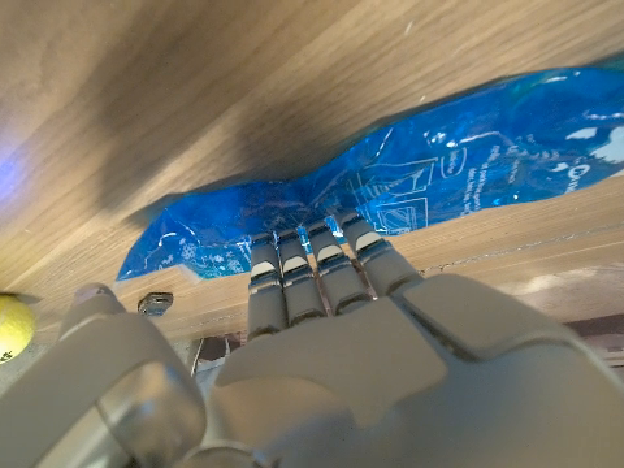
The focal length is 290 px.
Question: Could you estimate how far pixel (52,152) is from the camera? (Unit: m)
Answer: Depth: 0.104 meters.

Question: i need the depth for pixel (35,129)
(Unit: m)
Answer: 0.095 meters from the camera.

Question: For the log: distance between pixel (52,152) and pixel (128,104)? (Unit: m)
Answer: It comes to 0.043 meters.

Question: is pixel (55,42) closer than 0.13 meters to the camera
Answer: Yep

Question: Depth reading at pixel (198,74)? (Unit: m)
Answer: It's about 0.088 meters away.

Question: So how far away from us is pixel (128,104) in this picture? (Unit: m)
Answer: Around 0.093 meters.

